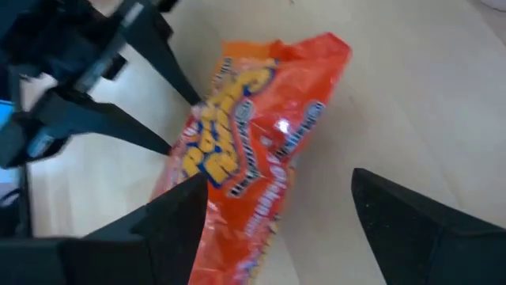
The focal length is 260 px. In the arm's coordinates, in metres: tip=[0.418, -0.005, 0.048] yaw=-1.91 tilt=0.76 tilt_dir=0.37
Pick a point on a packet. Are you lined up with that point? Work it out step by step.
Packet: at (253, 150)
Spot straight below the gripper: (315, 188)
Error right in the image ~ -0.016 m
Error up in the image ~ 0.018 m
Image right, in the arm's axes = (cos(yaw), sin(yaw)) = (cos(-1.91), sin(-1.91)) = (-0.333, -0.943)
Image up, in the arm's axes = (-sin(yaw), cos(yaw)) = (0.943, -0.333)
Move = error right * image right + error up * image up = -0.016 * (-0.333, -0.943) + 0.018 * (0.943, -0.333) = (0.022, 0.009) m
Goal = tip + move = (0.418, -0.005) + (0.022, 0.009) = (0.440, 0.004) m
Distance to move = sqrt(0.022**2 + 0.009**2) = 0.024 m
Lined up (within 0.02 m)? 0.024 >= 0.02, so no
